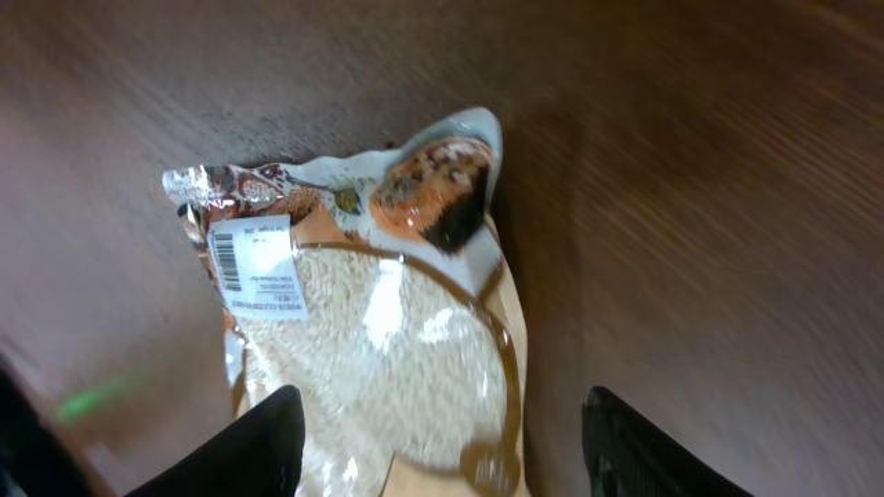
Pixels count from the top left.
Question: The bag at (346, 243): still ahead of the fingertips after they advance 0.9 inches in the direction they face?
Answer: Yes

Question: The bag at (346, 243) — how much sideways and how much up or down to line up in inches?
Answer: 1.1 inches to the left / 0.7 inches up

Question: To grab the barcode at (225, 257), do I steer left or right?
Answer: Left

